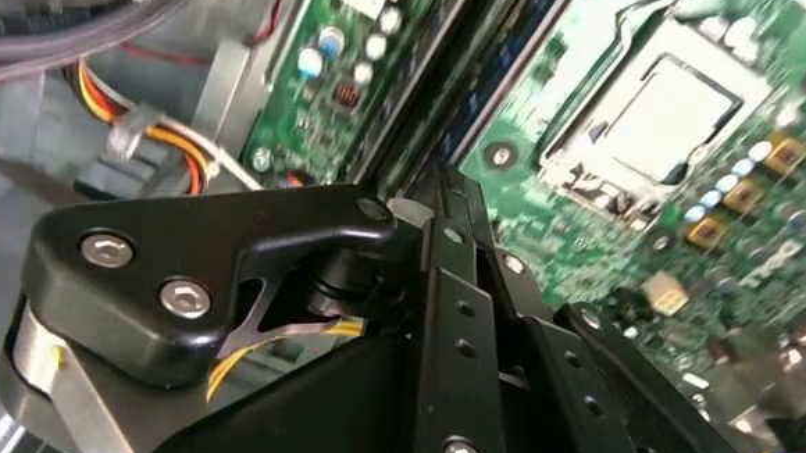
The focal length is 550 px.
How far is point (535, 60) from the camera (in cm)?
17.5
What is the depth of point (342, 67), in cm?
17.2
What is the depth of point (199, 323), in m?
0.072
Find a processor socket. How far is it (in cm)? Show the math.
Pixel: (678, 96)
Endpoints: (589, 205), (717, 46)
Size in the image = √((717 - 589)² + (205 - 46)²) = 204 px
Physical size ≈ 6.5 cm
Depth = focal length · physical size / size in the image = 550 · 6.5 / 204 = 17.5 cm
